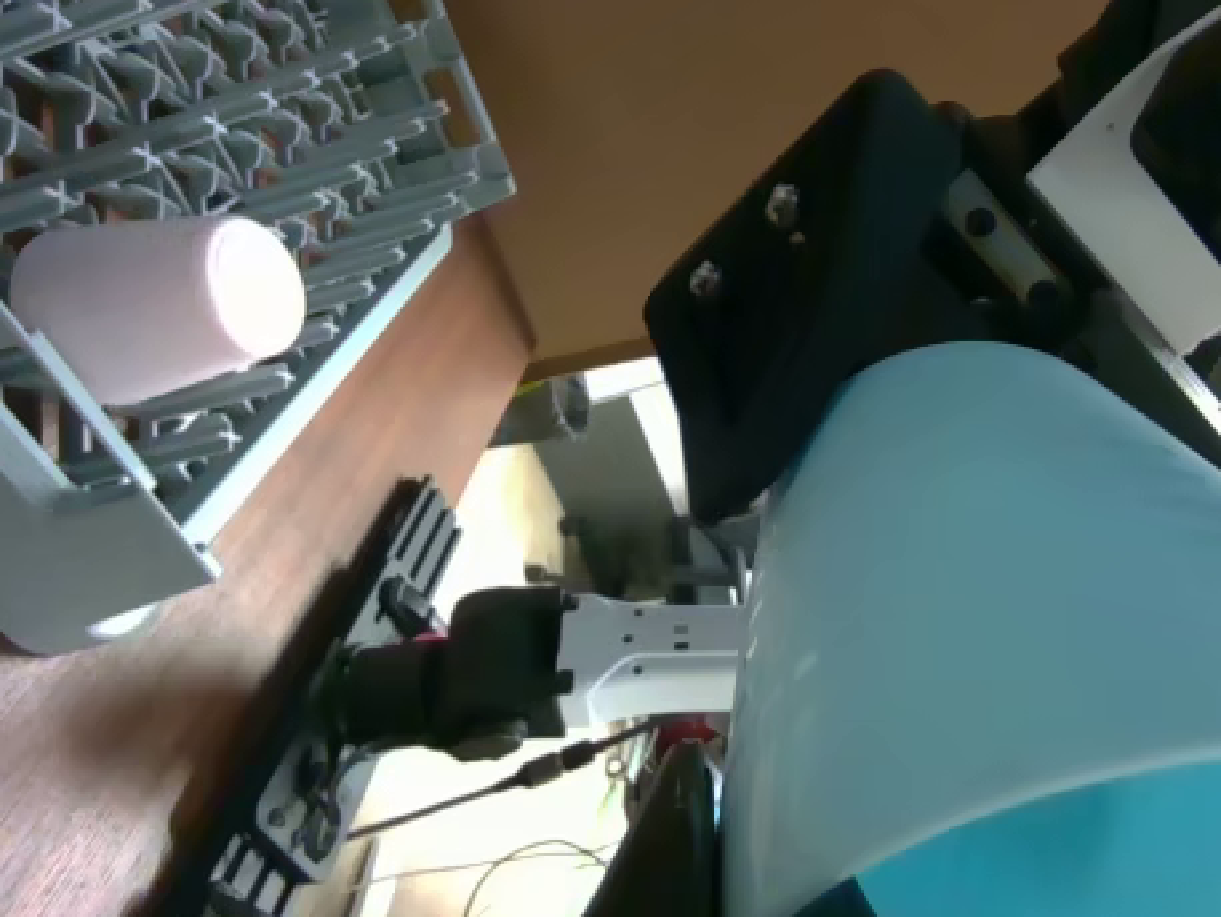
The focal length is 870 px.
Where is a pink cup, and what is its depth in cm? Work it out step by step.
Pixel: (163, 291)
Edge pixels: (147, 219), (171, 391)
Size in pixels = sqrt((171 - 147)^2 + (391 - 219)^2) = 174 px
Actual size ≈ 6.9 cm
Depth = focal length * actual size / size in pixels = 870 * 6.9 / 174 = 34.5 cm
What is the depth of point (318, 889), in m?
0.48
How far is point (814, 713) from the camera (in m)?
0.07
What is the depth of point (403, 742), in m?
0.50
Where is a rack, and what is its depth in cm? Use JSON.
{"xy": [43, 574], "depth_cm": 33.4}
